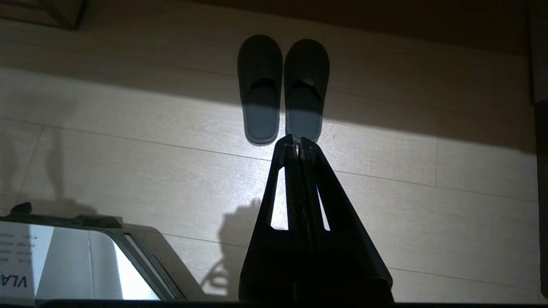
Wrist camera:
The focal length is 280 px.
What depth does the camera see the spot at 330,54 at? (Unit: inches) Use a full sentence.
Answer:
The camera depth at the spot at 330,54 is 28 inches.
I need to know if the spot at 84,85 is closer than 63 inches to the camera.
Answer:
Yes
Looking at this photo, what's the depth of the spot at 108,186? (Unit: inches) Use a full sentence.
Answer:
In camera coordinates, the spot at 108,186 has a depth of 24 inches.
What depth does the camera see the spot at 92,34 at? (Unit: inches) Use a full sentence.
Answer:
The spot at 92,34 sits 27 inches from the camera.
